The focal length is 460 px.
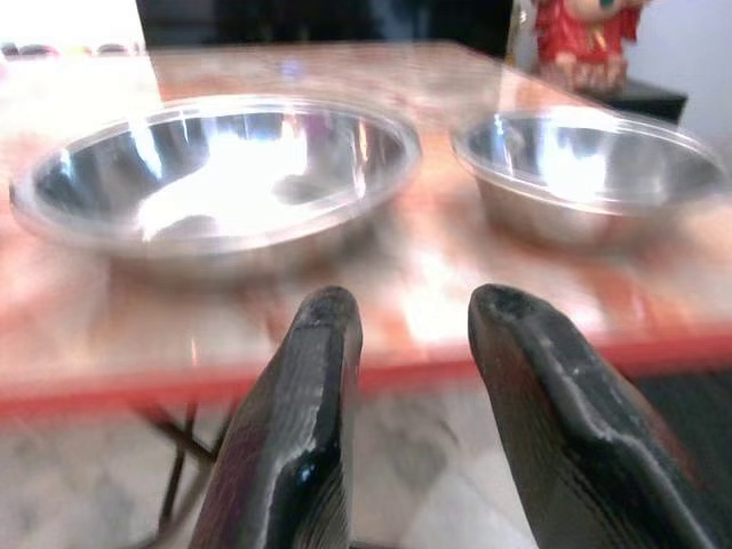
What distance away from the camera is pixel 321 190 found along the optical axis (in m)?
0.278

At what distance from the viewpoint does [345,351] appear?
0.233 ft

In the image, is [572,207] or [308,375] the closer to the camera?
[308,375]

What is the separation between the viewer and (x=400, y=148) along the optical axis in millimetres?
255

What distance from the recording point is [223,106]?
27.0 centimetres

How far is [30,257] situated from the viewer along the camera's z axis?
0.246m

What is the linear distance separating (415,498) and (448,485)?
6.6 cm

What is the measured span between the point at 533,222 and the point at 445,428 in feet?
2.482

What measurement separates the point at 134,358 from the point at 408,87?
53.3 centimetres

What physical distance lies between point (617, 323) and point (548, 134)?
12.9cm

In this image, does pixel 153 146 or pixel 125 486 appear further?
pixel 125 486

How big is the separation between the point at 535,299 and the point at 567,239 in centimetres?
17.8

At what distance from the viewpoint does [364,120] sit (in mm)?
271

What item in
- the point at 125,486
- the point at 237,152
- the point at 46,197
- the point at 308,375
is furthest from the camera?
the point at 125,486

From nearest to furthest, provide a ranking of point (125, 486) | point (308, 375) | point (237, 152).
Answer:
point (308, 375), point (237, 152), point (125, 486)

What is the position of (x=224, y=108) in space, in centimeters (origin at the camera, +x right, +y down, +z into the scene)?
(-8.2, -9.3, 27.0)

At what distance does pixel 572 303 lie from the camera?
0.221m

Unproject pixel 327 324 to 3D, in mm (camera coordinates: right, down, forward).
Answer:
(-6, 9, 75)

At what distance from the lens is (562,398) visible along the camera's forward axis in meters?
0.061

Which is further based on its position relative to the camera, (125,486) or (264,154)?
(125,486)

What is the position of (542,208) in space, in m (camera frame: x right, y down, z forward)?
(0.089, -0.029, 0.231)

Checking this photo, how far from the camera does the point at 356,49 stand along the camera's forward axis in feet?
2.877

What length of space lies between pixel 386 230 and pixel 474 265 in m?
0.056
